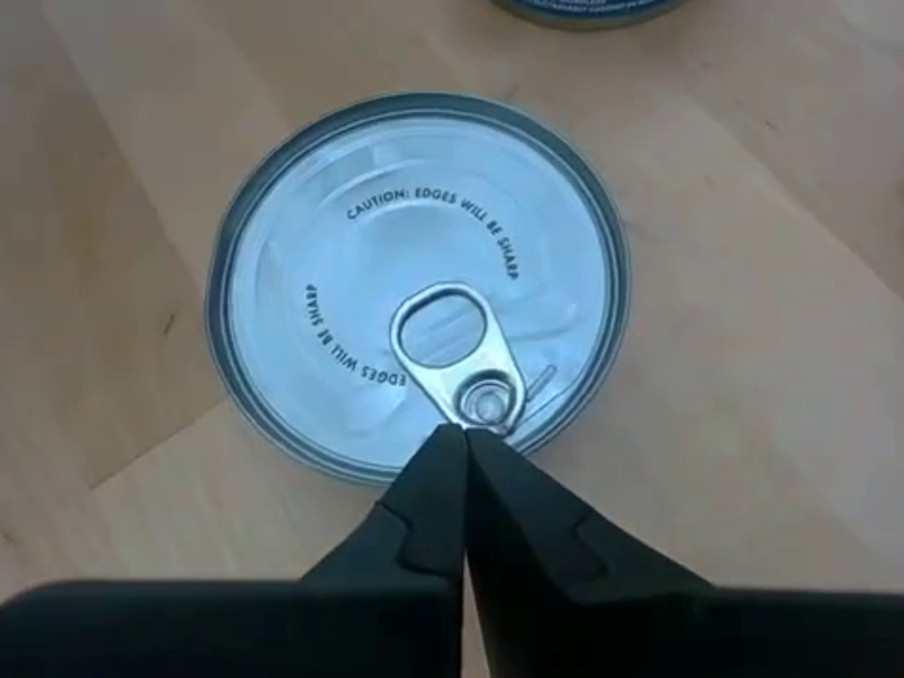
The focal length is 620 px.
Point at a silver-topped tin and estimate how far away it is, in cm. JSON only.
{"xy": [418, 266], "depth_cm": 13.2}
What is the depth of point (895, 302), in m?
0.14
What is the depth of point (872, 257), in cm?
14.0
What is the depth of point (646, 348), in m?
0.14
